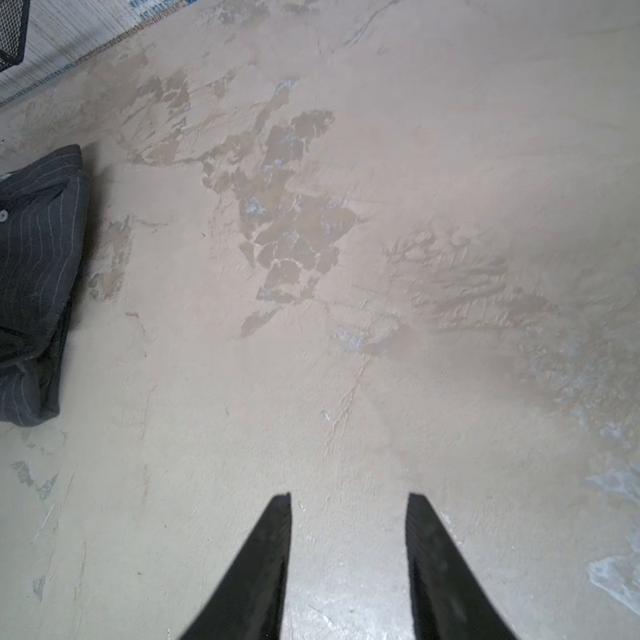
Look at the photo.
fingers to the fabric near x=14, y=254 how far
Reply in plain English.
Distance from the claw tips to the fabric near x=14, y=254 is estimated at 43.5 cm.
